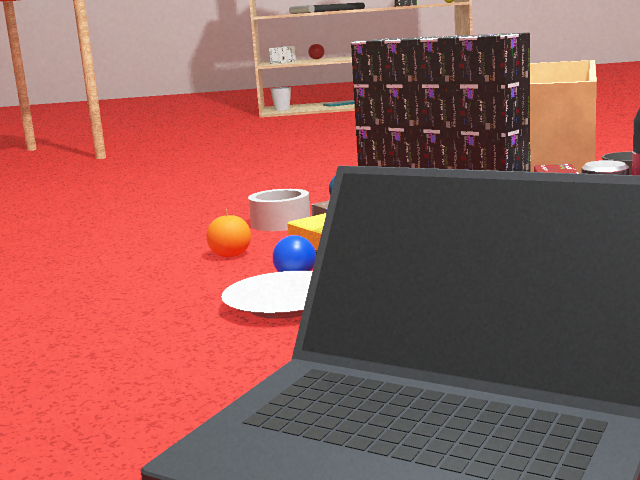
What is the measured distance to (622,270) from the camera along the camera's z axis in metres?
0.671

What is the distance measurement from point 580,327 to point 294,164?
1.285 meters

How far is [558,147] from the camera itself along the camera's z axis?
43.37 inches

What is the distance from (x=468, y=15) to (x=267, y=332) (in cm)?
220.3

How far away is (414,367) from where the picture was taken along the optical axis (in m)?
0.726

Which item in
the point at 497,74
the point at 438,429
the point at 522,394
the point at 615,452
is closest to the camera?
the point at 615,452

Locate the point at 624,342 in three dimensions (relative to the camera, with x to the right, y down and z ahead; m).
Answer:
(0.242, 0.081, 0.652)

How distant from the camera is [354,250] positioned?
0.794 meters

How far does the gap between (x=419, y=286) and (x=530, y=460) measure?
21.1cm

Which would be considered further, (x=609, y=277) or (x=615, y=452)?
(x=609, y=277)

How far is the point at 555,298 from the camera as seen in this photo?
0.689 meters

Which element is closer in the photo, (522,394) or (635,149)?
(522,394)

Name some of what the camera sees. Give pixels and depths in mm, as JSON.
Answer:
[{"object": "laptop", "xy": [450, 338], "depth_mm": 719}, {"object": "plate", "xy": [270, 294], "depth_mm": 999}]

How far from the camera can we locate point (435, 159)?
3.163ft

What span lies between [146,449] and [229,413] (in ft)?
0.238

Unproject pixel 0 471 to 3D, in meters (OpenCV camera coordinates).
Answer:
(-0.250, 0.181, 0.642)

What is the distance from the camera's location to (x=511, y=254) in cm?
71.9

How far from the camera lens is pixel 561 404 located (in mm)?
659
